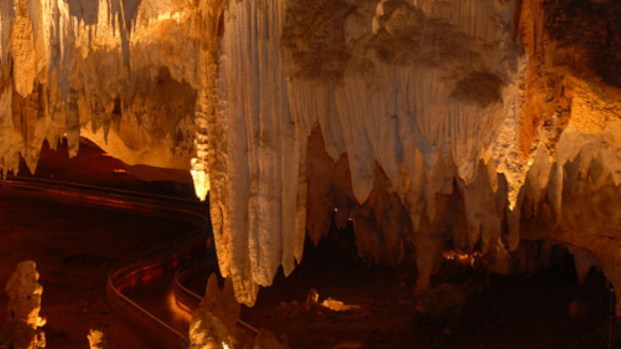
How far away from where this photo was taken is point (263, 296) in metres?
15.4

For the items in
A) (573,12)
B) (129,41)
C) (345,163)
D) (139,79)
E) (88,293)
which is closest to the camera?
(573,12)

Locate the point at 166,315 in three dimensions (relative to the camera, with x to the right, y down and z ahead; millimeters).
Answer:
(-2468, 2415, 14910)

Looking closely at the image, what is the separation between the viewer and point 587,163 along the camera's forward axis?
26.8 ft

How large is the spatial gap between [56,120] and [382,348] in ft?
20.3

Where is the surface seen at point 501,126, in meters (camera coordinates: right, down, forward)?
(1.31, -0.33, 6.12)

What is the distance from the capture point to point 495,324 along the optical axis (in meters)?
13.6

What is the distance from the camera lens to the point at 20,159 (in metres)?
25.0

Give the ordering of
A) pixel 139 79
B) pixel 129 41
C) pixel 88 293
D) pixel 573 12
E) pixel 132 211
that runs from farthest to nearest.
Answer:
pixel 132 211 > pixel 88 293 > pixel 139 79 > pixel 129 41 > pixel 573 12

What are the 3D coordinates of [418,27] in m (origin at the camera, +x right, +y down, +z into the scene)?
(0.70, -0.95, 5.74)

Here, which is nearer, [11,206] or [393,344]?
[393,344]

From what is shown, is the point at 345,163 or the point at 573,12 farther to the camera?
the point at 345,163

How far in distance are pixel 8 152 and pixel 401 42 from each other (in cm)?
565

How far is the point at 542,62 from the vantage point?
5791mm

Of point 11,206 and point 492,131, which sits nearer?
point 492,131

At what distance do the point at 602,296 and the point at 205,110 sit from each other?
8852mm

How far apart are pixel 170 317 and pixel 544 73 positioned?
10.3m

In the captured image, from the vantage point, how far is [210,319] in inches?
349

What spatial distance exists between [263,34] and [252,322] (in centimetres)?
888

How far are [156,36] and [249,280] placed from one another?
9.10 feet

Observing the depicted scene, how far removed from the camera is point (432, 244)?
12.7 meters

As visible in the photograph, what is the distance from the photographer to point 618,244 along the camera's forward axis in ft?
33.6

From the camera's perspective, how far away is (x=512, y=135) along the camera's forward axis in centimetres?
615
